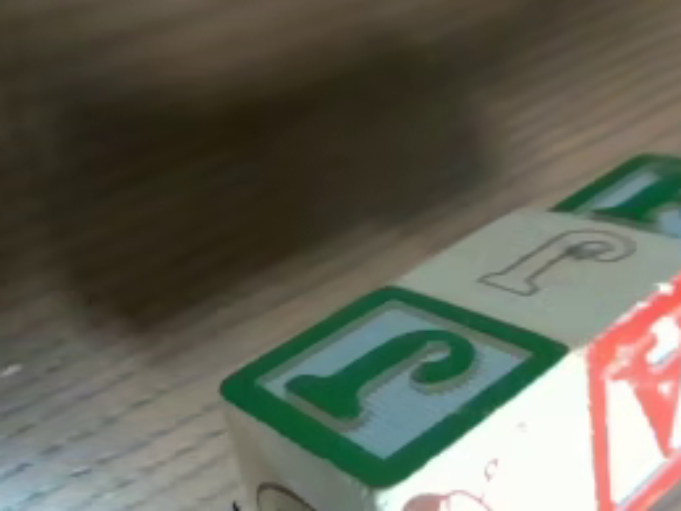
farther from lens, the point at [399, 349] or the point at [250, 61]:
the point at [250, 61]
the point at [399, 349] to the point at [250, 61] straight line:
6.7 cm
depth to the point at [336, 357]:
10.1 cm
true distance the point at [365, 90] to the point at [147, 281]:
5.6 cm
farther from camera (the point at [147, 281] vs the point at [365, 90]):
the point at [365, 90]
